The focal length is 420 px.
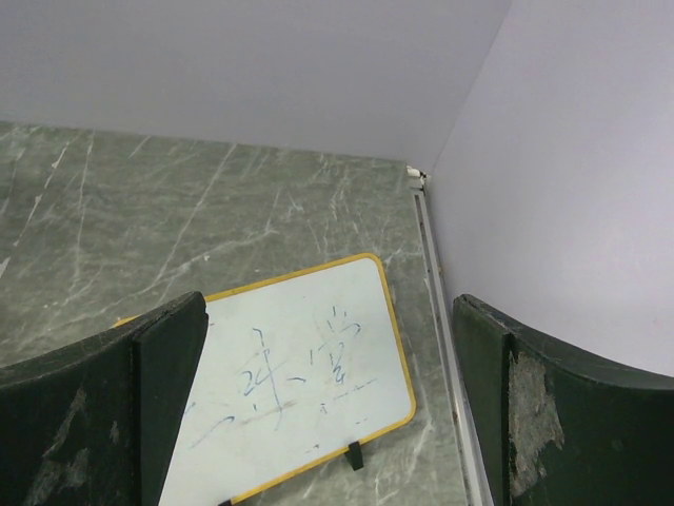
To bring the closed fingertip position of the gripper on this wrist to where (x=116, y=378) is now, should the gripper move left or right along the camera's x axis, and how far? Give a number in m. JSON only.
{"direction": "left", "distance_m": 0.047}

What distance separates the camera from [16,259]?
1.839ft

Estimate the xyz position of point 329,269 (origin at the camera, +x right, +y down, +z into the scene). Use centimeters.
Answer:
(-1.8, 2.2, 47.2)

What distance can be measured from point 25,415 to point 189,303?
2.67 inches

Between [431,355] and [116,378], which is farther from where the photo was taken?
[431,355]

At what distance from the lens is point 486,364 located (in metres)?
0.111

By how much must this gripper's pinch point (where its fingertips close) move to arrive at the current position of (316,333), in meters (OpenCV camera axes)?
(-0.029, 0.077, 0.314)

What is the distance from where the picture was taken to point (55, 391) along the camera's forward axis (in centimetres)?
7.1

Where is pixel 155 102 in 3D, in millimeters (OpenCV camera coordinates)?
(-314, -244, 681)

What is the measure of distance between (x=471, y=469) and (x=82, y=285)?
563mm

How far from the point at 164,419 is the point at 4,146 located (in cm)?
77.9

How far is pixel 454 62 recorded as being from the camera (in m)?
0.633

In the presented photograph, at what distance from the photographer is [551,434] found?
3.00 inches

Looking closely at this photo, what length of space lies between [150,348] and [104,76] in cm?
69.2

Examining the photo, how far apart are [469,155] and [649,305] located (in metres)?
0.394

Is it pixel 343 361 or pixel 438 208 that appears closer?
pixel 343 361

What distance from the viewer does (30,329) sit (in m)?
0.511

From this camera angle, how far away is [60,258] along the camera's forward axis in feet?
1.876

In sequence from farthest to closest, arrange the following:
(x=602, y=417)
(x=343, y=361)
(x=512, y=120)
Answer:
1. (x=512, y=120)
2. (x=343, y=361)
3. (x=602, y=417)

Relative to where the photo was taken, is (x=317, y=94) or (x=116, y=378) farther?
(x=317, y=94)

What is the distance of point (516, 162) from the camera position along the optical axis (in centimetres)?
52.0

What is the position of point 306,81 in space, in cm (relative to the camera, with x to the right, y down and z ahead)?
(-6.0, -26.8, 65.8)

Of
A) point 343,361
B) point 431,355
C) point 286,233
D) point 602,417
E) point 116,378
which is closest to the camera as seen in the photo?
point 602,417

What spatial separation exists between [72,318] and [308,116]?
0.468 meters

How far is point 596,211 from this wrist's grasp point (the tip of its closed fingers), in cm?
33.4

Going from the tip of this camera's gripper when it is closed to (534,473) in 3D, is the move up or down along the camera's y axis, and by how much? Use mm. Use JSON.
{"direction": "down", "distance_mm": 29}

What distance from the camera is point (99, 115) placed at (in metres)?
0.697
